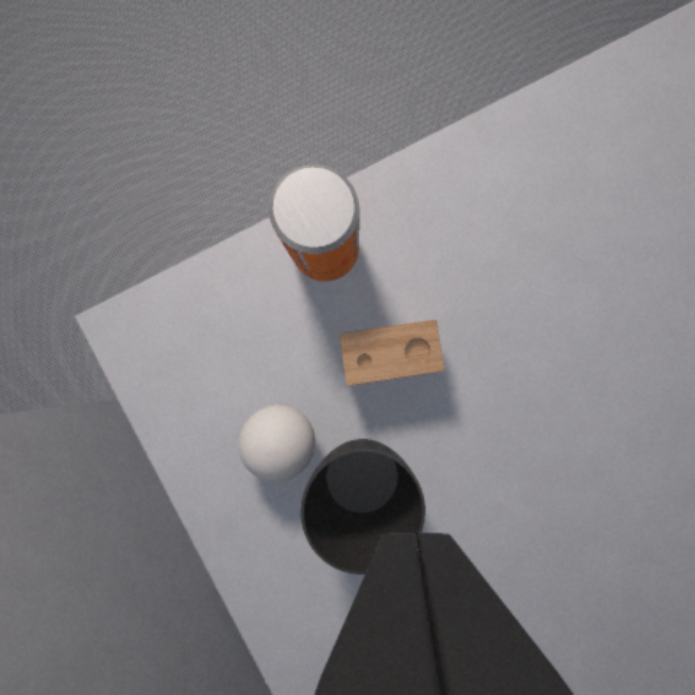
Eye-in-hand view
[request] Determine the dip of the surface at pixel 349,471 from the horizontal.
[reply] 0 degrees
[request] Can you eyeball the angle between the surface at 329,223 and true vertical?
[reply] 90 degrees
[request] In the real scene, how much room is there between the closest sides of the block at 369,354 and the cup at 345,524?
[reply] 0.047 m
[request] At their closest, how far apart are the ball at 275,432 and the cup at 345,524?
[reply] 0.010 m
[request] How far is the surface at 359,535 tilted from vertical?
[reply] 6 degrees
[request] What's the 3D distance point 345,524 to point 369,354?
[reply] 0.153 m
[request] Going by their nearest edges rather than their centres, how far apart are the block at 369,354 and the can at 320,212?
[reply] 0.055 m
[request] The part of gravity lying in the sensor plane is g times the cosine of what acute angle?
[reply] 87 degrees
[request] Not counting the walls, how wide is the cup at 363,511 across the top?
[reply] 0.086 m
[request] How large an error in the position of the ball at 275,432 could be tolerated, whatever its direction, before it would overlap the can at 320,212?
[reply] 0.120 m
